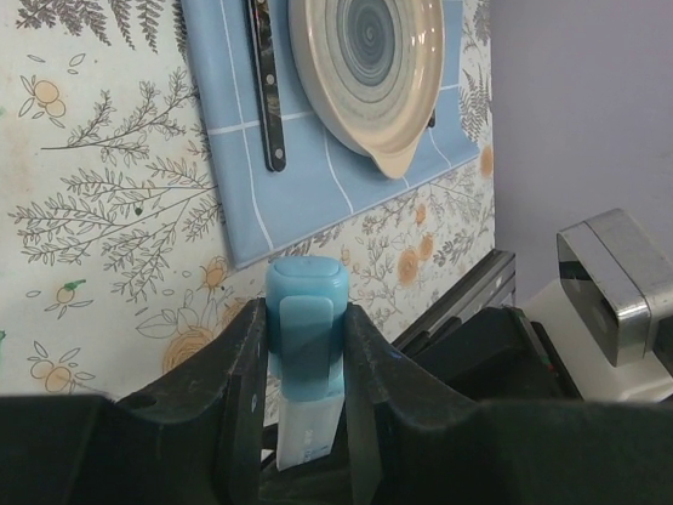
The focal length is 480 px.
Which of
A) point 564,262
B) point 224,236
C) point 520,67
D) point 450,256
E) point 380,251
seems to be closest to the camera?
point 564,262

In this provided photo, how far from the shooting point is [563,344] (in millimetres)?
197

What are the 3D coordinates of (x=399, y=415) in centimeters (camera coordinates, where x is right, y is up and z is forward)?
(0.8, -2.1, 6.1)

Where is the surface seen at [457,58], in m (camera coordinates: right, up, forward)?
(0.127, 0.204, 0.508)

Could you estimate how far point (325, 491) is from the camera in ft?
0.66

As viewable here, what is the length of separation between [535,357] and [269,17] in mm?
246

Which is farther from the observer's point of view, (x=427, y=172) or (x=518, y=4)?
(x=518, y=4)

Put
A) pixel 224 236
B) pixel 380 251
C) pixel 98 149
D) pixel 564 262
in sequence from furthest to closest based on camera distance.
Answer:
pixel 380 251 > pixel 224 236 > pixel 98 149 > pixel 564 262

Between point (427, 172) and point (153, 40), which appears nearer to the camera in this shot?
point (153, 40)

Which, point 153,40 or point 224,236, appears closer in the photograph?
point 153,40

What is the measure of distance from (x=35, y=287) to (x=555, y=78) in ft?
1.97

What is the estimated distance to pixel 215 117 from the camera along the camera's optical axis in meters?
0.27

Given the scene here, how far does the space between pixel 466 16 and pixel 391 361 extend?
0.52 meters

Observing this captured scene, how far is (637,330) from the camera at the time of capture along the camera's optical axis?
15.7cm

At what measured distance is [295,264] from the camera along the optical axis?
14.2cm

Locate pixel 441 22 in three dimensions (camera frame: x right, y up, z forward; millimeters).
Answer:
(92, 202, 422)

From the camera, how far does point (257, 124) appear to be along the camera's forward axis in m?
0.30

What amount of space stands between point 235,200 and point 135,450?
253mm

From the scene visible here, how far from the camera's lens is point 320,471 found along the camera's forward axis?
0.19 meters

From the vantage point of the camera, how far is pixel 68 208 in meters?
0.22

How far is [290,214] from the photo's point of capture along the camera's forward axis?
1.062ft

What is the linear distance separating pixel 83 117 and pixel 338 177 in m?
0.19

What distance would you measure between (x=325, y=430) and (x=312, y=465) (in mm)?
23
